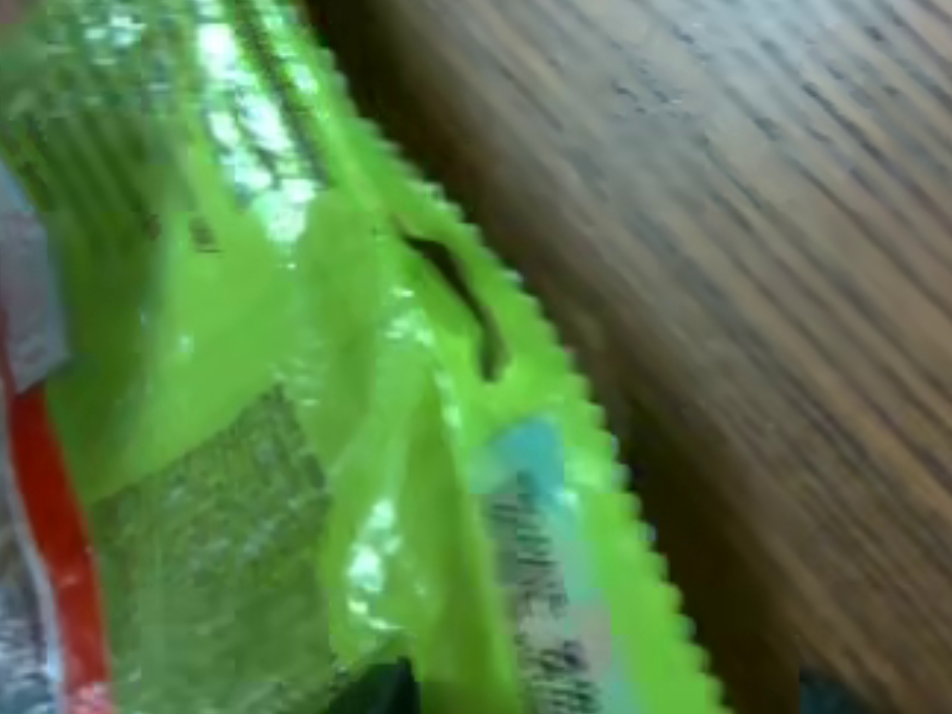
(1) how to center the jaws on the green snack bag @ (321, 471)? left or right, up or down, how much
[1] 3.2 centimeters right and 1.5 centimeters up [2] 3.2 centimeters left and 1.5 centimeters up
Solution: [2]
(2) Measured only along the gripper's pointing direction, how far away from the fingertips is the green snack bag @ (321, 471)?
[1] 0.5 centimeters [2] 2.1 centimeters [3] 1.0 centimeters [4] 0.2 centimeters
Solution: [2]
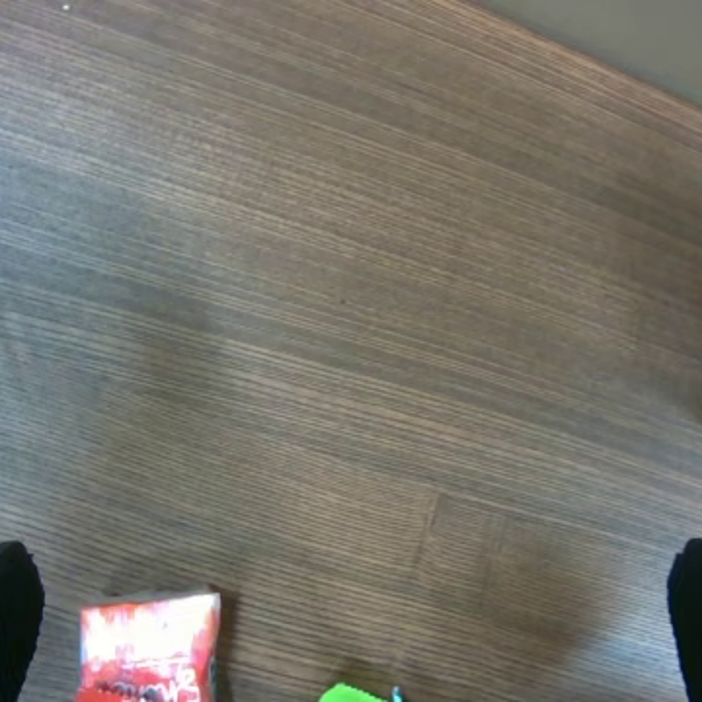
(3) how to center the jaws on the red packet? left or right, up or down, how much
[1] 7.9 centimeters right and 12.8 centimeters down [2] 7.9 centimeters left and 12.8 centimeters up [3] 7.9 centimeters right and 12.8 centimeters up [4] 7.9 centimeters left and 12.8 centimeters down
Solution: [4]
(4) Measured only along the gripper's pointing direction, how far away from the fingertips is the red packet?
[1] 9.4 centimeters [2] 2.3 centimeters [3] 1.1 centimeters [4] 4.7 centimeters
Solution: [1]
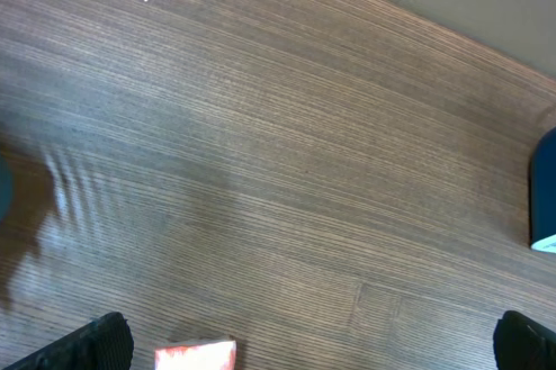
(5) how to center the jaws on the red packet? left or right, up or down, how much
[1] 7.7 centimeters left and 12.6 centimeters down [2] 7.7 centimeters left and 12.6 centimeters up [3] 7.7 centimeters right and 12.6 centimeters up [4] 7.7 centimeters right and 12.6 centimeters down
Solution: [1]
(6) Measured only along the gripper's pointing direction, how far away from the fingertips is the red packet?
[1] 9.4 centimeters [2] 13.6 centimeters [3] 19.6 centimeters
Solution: [1]
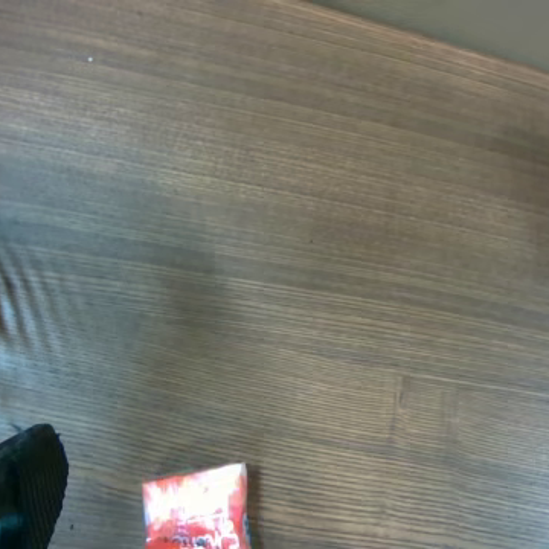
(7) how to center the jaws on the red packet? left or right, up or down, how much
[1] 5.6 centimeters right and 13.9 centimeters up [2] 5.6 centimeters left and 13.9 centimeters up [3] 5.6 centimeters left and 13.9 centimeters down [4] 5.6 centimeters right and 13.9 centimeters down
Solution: [3]
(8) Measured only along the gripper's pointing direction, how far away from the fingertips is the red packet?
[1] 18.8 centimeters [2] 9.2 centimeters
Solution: [2]
